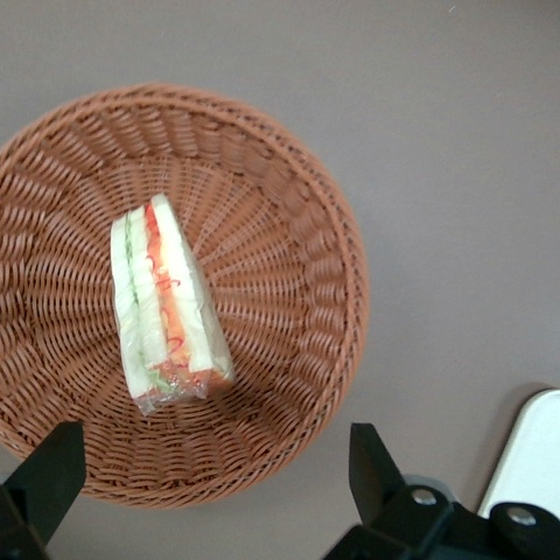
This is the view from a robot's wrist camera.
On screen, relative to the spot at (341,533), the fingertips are higher.
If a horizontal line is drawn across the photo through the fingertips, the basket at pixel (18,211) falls above it.
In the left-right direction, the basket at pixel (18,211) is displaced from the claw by 6.2 in left.
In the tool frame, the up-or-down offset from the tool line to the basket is 3.1 in up.
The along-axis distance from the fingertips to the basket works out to 7.0 in.
